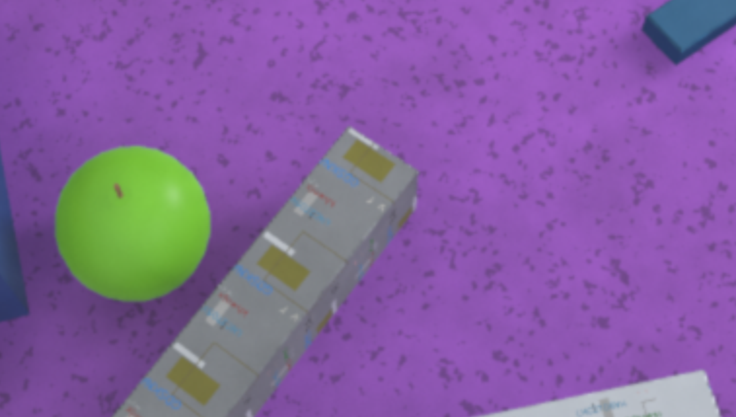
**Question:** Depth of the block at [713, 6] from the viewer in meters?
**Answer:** 0.654 metres

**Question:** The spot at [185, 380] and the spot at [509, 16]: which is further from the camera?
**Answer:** the spot at [509, 16]

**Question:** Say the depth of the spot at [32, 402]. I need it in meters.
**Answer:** 0.597 metres

